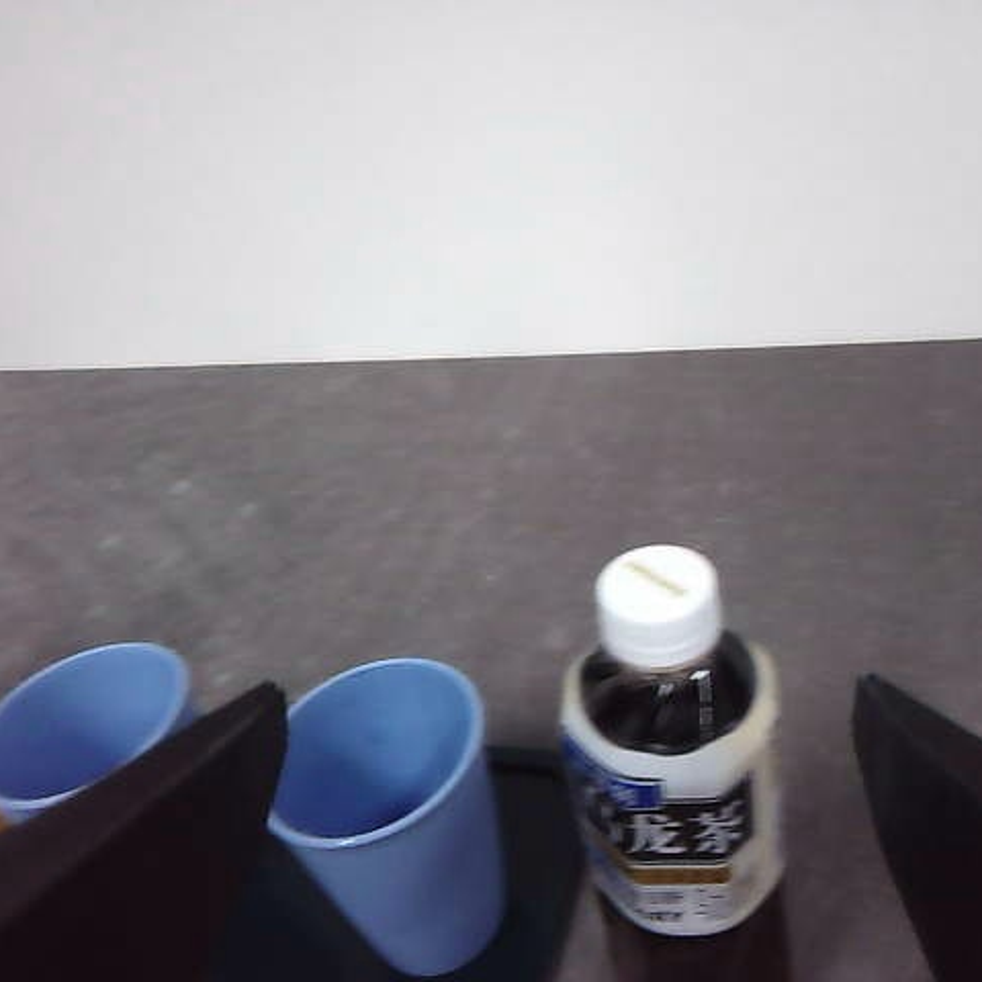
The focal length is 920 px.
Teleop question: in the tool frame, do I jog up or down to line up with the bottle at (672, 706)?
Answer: Down.
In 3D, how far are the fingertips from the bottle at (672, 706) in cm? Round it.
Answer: 12 centimeters.
